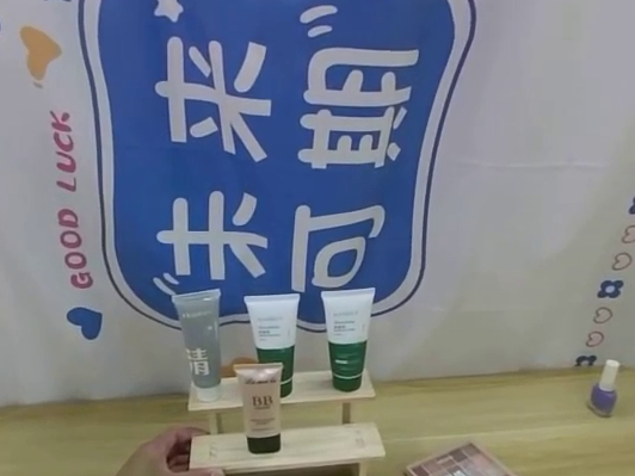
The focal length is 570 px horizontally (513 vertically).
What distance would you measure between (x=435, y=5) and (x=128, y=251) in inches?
17.32

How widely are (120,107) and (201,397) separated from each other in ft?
1.144

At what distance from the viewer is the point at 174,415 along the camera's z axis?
74.6 cm

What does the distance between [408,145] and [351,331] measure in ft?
0.813

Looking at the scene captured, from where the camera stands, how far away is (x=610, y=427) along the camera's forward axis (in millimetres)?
720

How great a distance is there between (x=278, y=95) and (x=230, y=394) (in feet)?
1.143

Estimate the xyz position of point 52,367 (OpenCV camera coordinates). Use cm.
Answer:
(-35.8, 19.6, 74.8)

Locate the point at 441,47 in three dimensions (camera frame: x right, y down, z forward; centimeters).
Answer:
(12.7, -21.8, 62.4)

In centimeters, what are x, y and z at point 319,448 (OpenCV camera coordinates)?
(0.2, 24.2, 57.4)

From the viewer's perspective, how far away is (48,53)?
572mm

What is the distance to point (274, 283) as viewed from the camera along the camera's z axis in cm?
71.5

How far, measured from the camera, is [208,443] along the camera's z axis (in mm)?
580

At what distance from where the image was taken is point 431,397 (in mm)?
772

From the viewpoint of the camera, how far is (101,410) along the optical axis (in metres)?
0.762

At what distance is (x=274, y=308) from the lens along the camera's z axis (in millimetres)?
566

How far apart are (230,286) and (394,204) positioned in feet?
0.751

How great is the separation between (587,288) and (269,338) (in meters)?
0.469

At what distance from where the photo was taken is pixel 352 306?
0.573 metres
